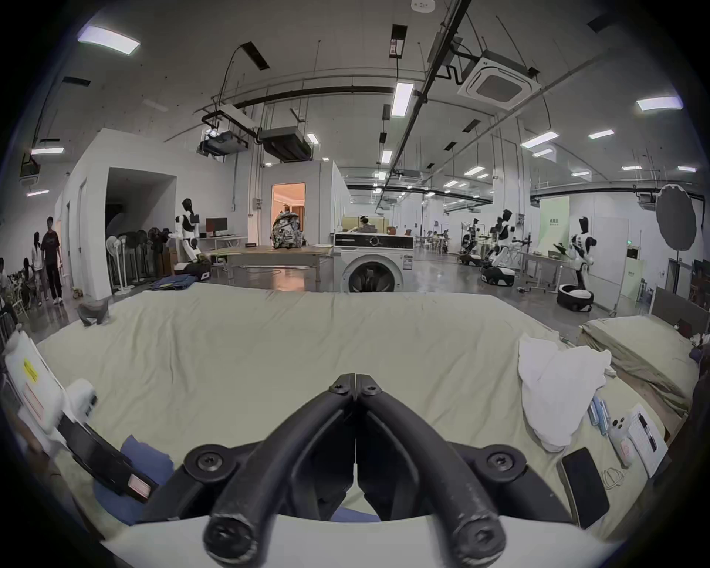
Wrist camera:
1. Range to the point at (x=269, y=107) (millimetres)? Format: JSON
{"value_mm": 4664}
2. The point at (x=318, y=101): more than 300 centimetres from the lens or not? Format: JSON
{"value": true}
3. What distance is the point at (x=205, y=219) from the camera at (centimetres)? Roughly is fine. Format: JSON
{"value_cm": 451}
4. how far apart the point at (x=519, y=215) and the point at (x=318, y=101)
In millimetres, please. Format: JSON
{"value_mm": 7101}
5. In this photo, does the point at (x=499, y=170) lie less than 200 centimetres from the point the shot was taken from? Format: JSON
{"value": false}
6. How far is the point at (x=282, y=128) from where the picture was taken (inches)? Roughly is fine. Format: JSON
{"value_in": 164}
